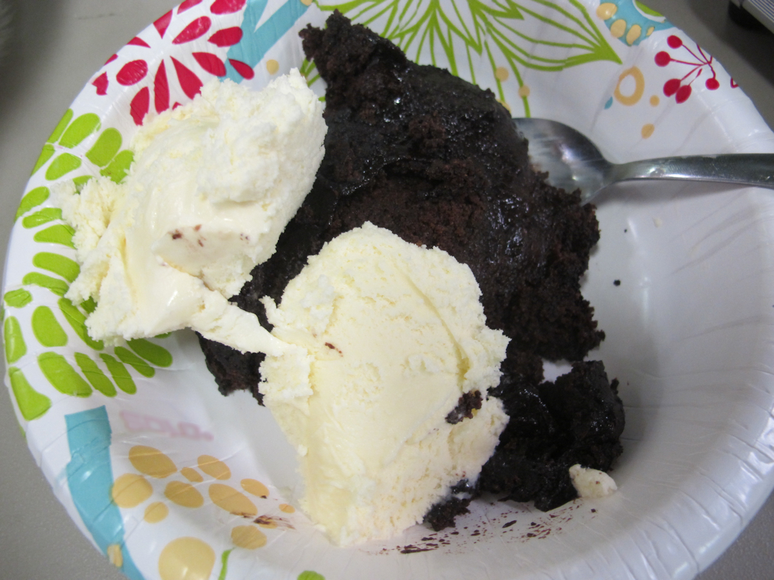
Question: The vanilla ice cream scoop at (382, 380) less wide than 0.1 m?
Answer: yes

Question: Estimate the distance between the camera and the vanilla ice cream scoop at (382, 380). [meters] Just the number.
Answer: 0.122

